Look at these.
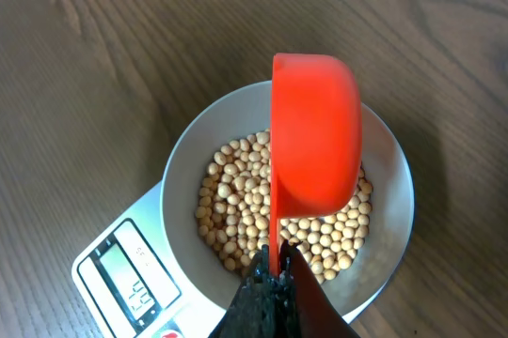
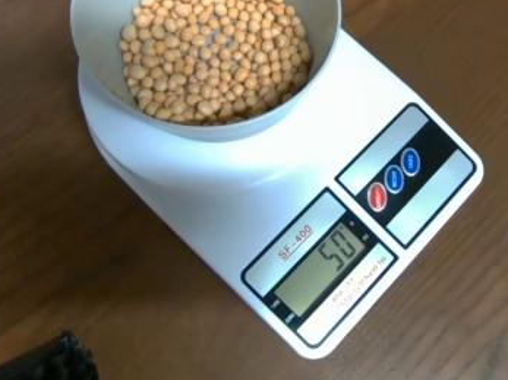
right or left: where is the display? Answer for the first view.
left
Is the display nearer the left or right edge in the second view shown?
right
